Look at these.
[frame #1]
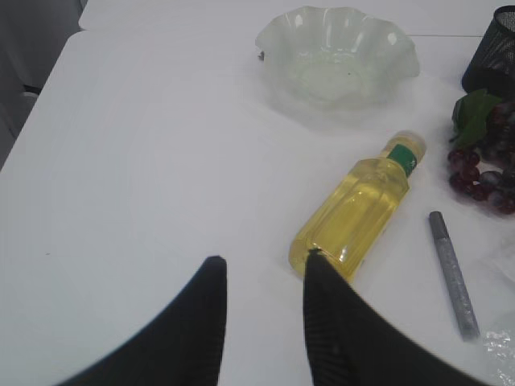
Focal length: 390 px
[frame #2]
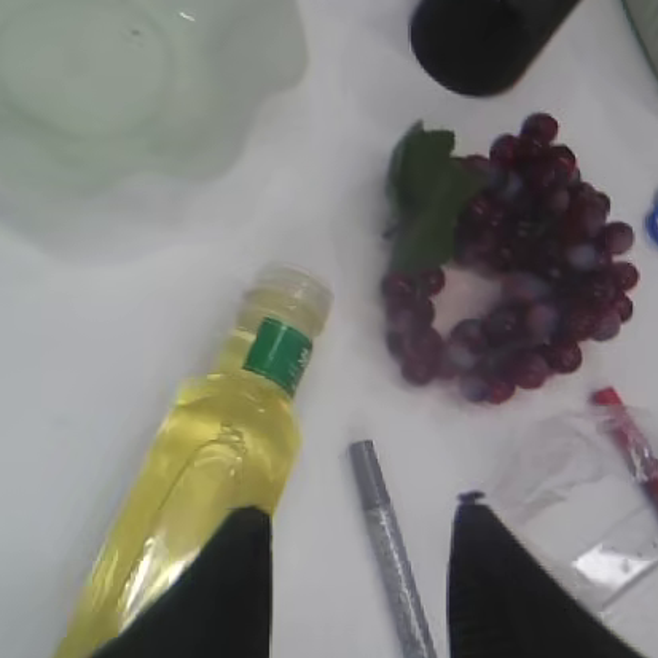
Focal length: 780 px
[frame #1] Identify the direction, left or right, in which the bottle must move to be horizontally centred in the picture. left
